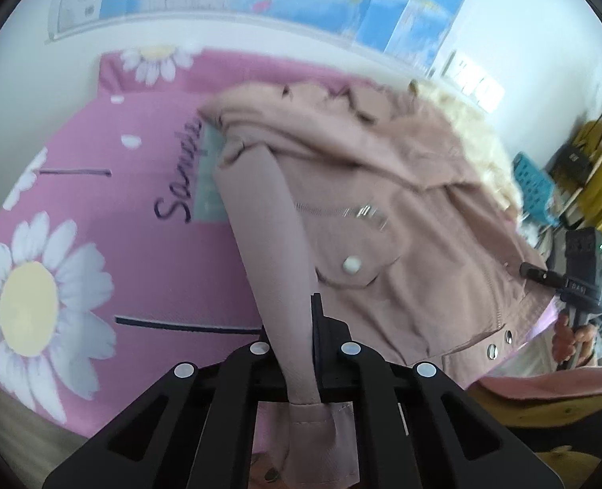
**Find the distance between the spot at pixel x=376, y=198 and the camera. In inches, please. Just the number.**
9.6

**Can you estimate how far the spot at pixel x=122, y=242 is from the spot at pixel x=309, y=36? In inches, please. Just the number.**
19.0

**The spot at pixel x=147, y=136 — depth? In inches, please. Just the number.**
9.1

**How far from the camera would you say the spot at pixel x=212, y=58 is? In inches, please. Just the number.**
13.7

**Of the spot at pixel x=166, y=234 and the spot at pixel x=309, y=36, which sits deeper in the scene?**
spot at pixel x=309, y=36

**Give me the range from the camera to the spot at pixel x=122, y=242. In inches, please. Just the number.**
6.0

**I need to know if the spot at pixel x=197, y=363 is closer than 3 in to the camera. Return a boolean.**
False

